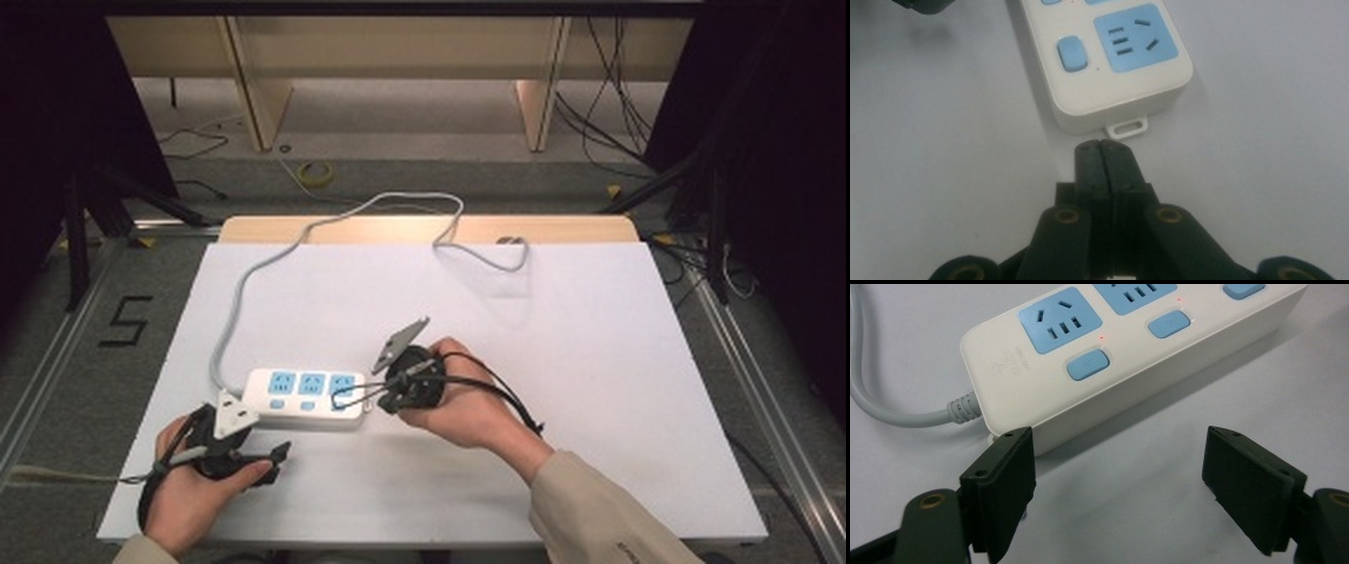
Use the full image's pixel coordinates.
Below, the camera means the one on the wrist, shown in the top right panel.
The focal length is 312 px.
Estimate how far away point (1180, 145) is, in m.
0.171
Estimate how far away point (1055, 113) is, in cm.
15.9
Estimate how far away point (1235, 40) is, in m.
0.190
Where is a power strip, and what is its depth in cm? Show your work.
Pixel: (1106, 43)
Opposite edges: (1040, 64), (1171, 24)
Size in pixels = sqrt((1171 - 1040)**2 + (64 - 24)**2) = 137 px
Real size ~ 7.1 cm
Depth = focal length * real size / size in pixels = 312 * 7.1 / 137 = 16.2 cm
